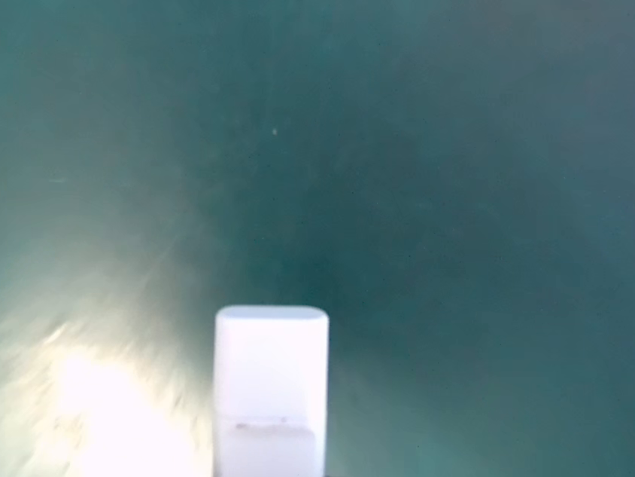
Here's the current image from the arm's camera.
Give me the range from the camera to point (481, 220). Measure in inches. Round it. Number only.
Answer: 5
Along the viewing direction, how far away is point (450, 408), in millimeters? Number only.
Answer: 139
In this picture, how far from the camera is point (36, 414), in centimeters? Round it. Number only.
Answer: 12
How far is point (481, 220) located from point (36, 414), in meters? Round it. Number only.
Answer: 0.12
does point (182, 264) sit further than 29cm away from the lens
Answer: no
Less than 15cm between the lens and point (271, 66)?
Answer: yes
